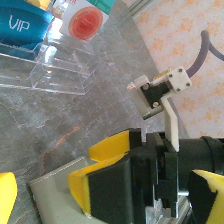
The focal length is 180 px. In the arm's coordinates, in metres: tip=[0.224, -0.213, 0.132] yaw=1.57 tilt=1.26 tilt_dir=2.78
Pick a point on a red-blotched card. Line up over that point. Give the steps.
Red-blotched card: pixel (85, 22)
Where the gripper would land: (1, 208)
Gap right in the image ≈ 0.009 m
Gap up in the image ≈ 0.229 m
Image right, in the arm's axes = (cos(yaw), sin(yaw)) = (cos(1.57), sin(1.57)) = (0.001, 1.000)
Image up, in the arm's axes = (-sin(yaw), cos(yaw)) = (-1.000, 0.001)
Move = gap right × image right + gap up × image up = 0.009 × (0.001, 1.000) + 0.229 × (-1.000, 0.001) = (-0.229, 0.009) m
Goal = tip + move = (0.224, -0.213) + (-0.229, 0.009) = (-0.005, -0.204) m
Distance to move = √((-0.229)² + 0.009²) = 0.229 m
Already lined up (within 0.02 m)? 0.229 ≥ 0.02, so no
